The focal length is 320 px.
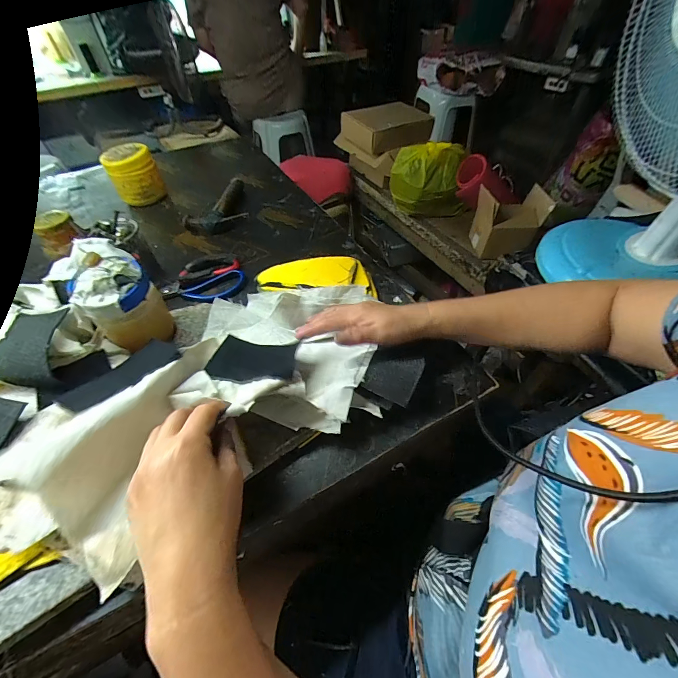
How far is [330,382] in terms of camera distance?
1.084 ft

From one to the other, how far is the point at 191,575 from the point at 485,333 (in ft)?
1.117

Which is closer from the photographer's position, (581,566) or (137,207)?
(581,566)

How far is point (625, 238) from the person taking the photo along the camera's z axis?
615 millimetres

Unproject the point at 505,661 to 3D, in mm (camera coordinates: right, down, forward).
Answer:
(91, 176, 173)

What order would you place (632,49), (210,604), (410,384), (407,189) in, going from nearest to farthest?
(210,604) < (410,384) < (632,49) < (407,189)

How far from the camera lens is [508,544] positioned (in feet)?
0.780

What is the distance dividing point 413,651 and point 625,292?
0.426 metres

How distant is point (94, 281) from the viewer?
1.090 feet

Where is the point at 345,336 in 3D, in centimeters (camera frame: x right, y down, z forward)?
(0.7, -0.3, 33.9)

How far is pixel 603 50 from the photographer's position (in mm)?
1362

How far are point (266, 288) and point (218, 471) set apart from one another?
1.055 feet

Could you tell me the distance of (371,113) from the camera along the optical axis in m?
1.141

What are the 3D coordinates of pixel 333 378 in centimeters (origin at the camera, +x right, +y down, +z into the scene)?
(-0.6, 4.1, 33.5)

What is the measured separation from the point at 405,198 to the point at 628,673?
109.6 centimetres

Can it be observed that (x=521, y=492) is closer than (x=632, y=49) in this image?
Yes

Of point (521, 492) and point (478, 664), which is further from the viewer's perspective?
point (521, 492)

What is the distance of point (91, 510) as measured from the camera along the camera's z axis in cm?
23.9

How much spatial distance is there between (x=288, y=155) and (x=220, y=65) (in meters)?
0.502

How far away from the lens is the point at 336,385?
32.7 cm

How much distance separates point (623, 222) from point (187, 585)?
88.7cm

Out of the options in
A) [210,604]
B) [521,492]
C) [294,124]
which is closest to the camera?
[210,604]

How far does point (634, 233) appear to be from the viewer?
61.4 centimetres
